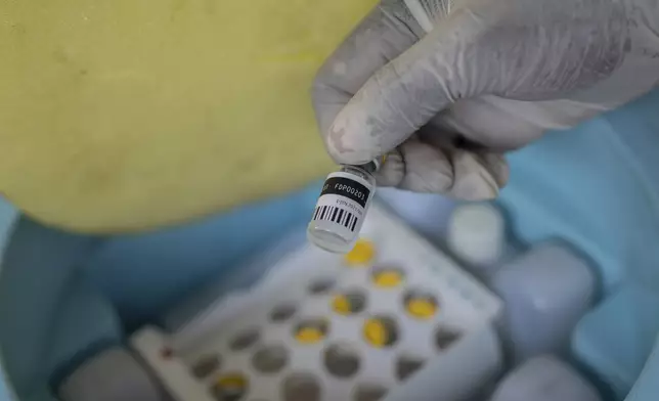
At its longest, the vial with yellow cap at x=343, y=207 measures roughly 3.6 centimetres.
The estimated depth of the vial with yellow cap at x=343, y=207 from the camera is 39.8 centimetres.
A grasp on the vial with yellow cap at x=343, y=207 requires a jaw opening of about 1.6 centimetres.
